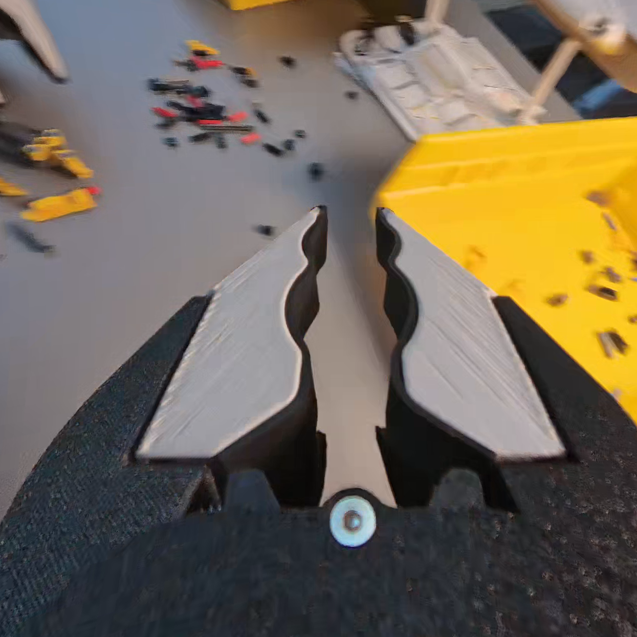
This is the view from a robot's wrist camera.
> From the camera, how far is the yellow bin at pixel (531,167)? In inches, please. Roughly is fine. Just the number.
12
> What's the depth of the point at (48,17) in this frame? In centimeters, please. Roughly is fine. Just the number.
34
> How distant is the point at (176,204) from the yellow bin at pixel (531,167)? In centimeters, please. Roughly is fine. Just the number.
28
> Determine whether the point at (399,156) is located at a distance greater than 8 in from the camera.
yes
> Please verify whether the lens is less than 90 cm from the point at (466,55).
yes
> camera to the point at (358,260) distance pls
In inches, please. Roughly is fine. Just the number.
13
